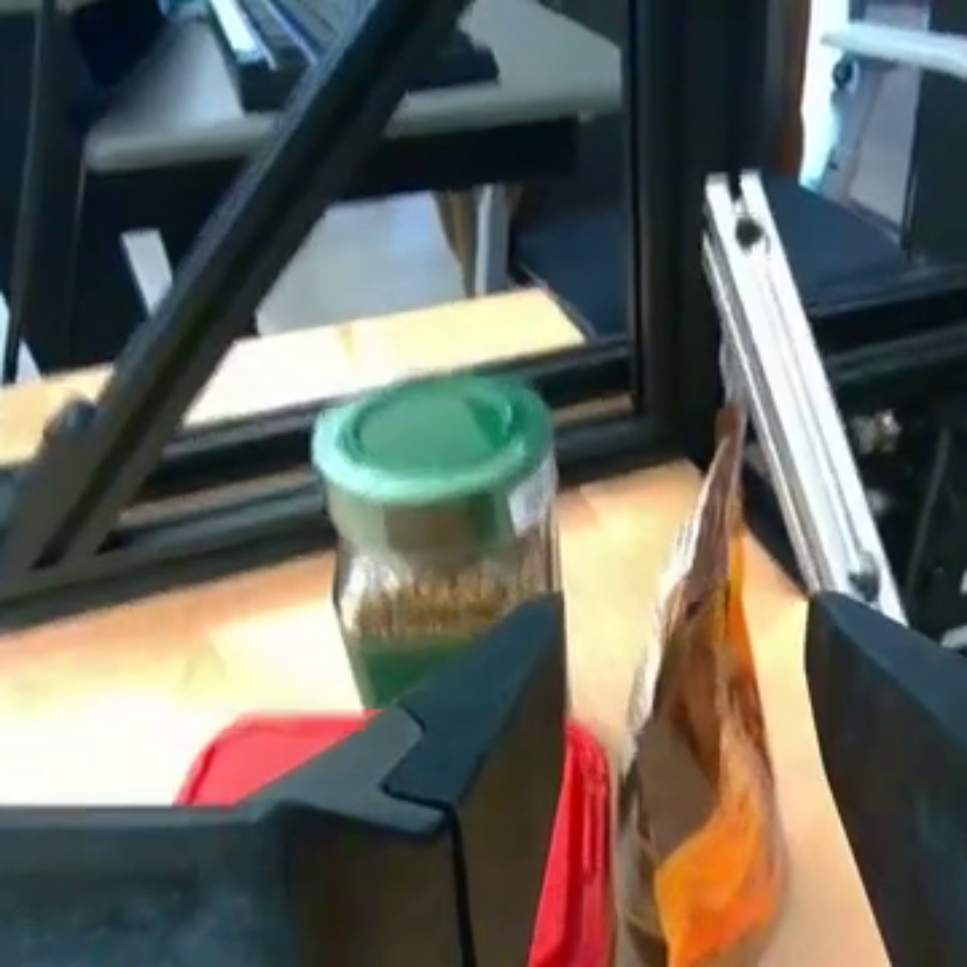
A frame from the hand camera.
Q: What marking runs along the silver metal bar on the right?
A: Long straight grooves run along its length.
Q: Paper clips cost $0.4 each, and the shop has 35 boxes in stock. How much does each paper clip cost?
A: $0.4
Q: Is the brown-orange sachet located at x=688, y=705 higher or lower than the gripper's aim point in the wrist camera, and by what distance (inches)?
A: 0.8 in down
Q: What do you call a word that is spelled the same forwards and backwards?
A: It is called a palindrome.
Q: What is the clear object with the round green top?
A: It is a glass jar with a lid.
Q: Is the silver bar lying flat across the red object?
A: No, it isn't.
